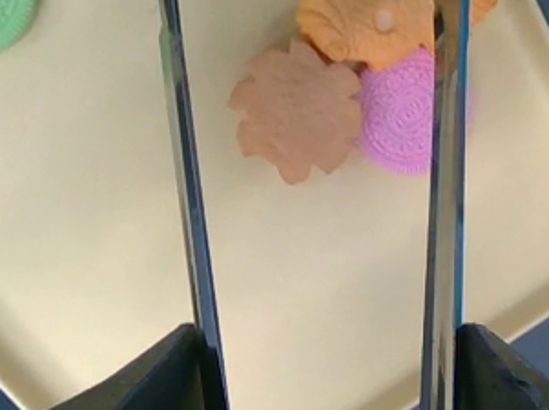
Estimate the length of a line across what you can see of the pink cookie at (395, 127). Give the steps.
Actual size ≈ 3.7 cm
Endpoints: (394, 171), (398, 62)
Apparent size = √((398 − 394)² + (171 − 62)²) = 109 px
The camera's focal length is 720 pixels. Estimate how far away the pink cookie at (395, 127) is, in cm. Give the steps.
Depth = focal length × actual size ÷ apparent size = 720 × 3.7 ÷ 109 = 24.4 cm
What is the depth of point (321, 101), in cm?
23.0
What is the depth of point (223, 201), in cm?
24.7
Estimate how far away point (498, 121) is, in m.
0.258
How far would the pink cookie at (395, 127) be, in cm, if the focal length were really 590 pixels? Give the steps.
Depth = focal length × actual size ÷ apparent size = 590 × 3.7 ÷ 109 = 20.0 cm
